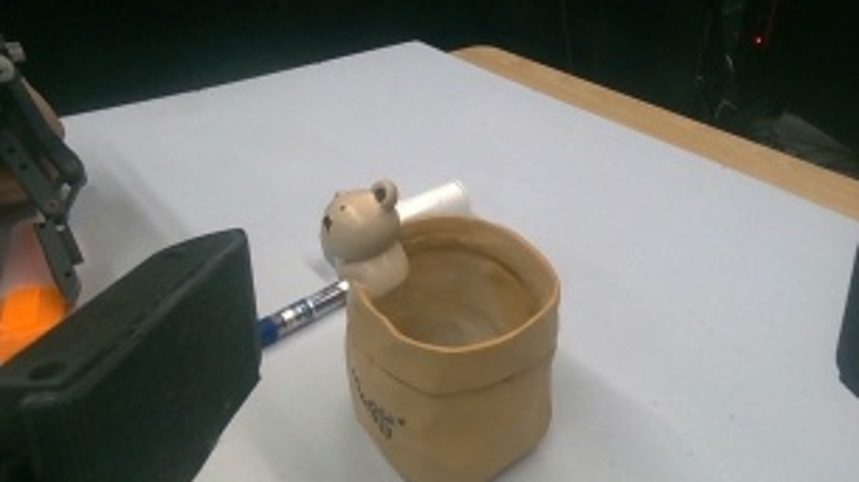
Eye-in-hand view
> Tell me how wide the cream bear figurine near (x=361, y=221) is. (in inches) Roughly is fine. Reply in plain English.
The true width of the cream bear figurine near (x=361, y=221) is 1 inch.
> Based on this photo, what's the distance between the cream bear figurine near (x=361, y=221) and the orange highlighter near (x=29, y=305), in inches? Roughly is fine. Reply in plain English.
distance from the cream bear figurine near (x=361, y=221) to the orange highlighter near (x=29, y=305) is roughly 8 inches
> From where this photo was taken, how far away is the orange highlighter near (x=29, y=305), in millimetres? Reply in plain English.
The distance from the camera to the orange highlighter near (x=29, y=305) is 287 millimetres.
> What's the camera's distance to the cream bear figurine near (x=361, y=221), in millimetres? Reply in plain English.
In camera coordinates, the cream bear figurine near (x=361, y=221) has a depth of 200 millimetres.
